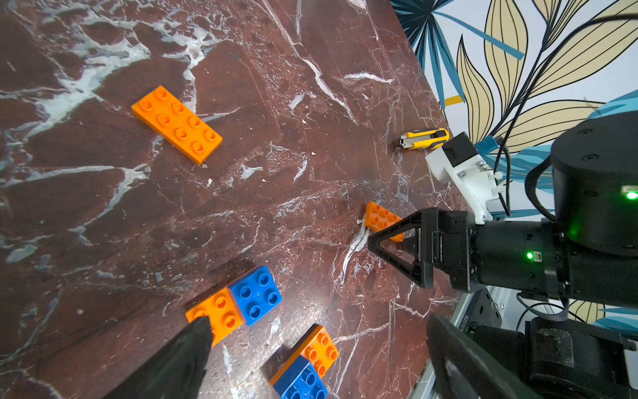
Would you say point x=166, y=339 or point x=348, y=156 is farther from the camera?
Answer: point x=348, y=156
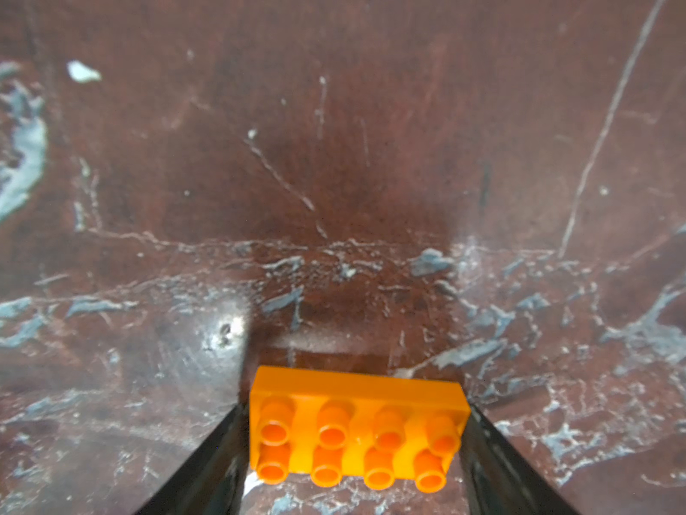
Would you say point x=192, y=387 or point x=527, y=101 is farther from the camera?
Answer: point x=192, y=387
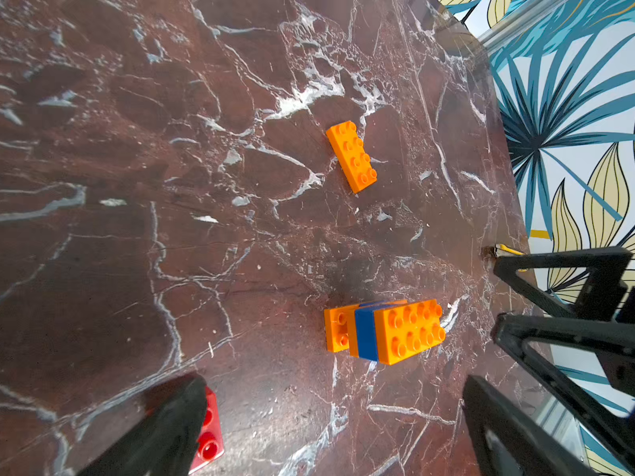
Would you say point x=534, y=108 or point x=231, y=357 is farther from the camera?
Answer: point x=534, y=108
